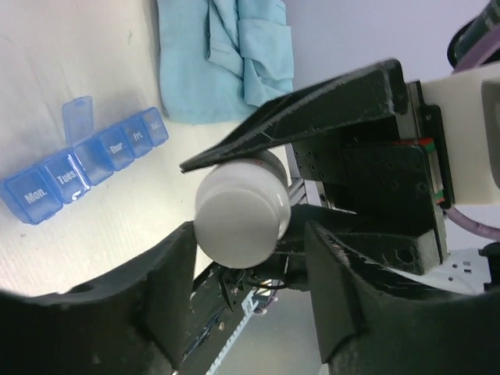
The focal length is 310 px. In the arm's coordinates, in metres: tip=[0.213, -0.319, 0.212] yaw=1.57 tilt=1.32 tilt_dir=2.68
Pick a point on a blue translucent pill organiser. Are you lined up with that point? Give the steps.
Blue translucent pill organiser: pixel (37, 191)
Going straight down, the gripper lands at: (38, 233)
Offset right in the picture ≈ -0.015 m
Offset up in the picture ≈ 0.030 m
Picture right, in the arm's axes = (cos(yaw), sin(yaw)) = (cos(1.57), sin(1.57)) = (0.001, 1.000)
Picture up, in the arm's axes = (-sin(yaw), cos(yaw)) = (-1.000, 0.001)
Move = offset right × picture right + offset up × picture up = -0.015 × (0.001, 1.000) + 0.030 × (-1.000, 0.001) = (-0.030, -0.015) m
Target = tip + move = (0.213, -0.319) + (-0.030, -0.015) = (0.183, -0.334) m
Length of the move = √((-0.030)² + (-0.015)²) = 0.034 m
Lined up (within 0.02 m)? 0.034 ≥ 0.02, so no
